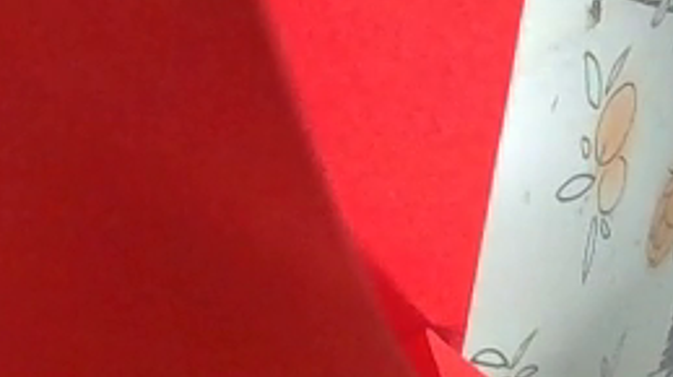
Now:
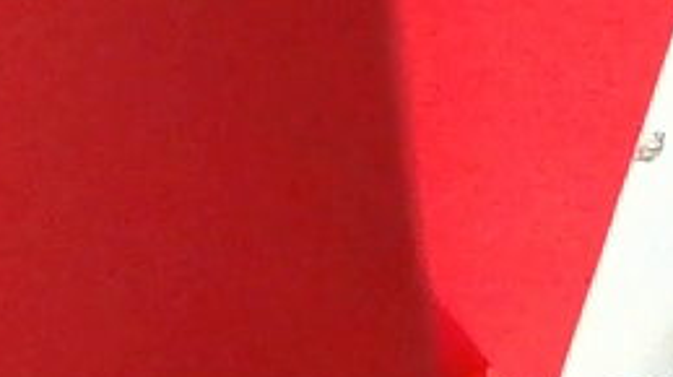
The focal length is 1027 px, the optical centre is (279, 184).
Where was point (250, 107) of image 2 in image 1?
[150, 60]
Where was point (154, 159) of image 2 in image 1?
[65, 114]
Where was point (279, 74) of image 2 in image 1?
[173, 26]
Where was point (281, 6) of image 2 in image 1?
out of view
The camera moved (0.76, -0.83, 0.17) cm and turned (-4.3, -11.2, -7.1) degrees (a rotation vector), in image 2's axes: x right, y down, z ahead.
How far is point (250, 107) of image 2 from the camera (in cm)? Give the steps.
Same point in image 1: (150, 60)
Lens distortion: small
Without the rotation = (150, 60) rotated by (4.3, 11.2, 7.1) degrees = (372, -21)
Disparity in y = -21 - 107 = -128 px
Pixels from centre = -21 - 184 = -205 px
Depth = (focal length * move down - pixels from centre * move ahead) / disparity = (1027 * (-0.83) - (-205) * 0.17) / (-128) = (-852.41 - (-34.85)) / (-128) = -817.56 / (-128) = 6.4 cm
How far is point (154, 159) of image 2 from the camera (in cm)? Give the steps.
Same point in image 1: (65, 114)
Lens distortion: small
Without the rotation = (65, 114) rotated by (4.3, 11.2, 7.1) degrees = (282, 25)
Disparity in y = 25 - 159 = -134 px
Pixels from centre = 25 - 184 = -159 px
Depth = (focal length * move down - pixels from centre * move ahead) / disparity = (1027 * (-0.83) - (-159) * 0.17) / (-134) = (-852.41 - (-27.03)) / (-134) = -825.38 / (-134) = 6.2 cm
